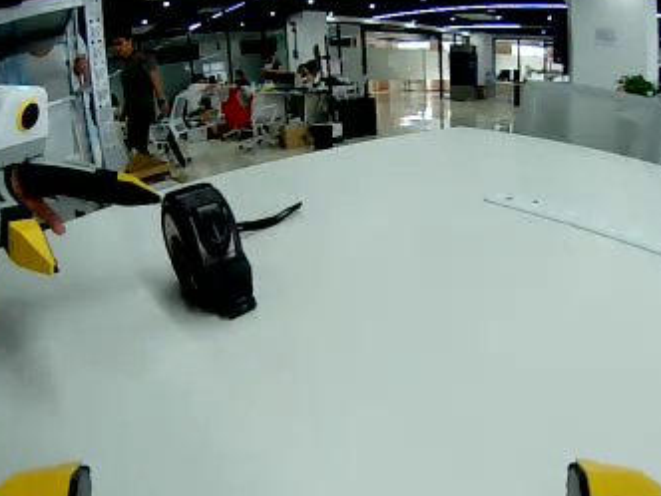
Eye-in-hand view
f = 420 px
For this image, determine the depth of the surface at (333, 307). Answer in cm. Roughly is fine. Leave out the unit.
31
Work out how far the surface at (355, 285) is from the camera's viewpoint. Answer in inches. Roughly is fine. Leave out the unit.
13
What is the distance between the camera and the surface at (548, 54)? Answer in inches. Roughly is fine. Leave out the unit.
189
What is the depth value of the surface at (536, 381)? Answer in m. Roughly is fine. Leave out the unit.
0.22
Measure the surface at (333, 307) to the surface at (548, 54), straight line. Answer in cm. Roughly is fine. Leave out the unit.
604
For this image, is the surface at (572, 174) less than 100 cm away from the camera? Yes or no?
yes
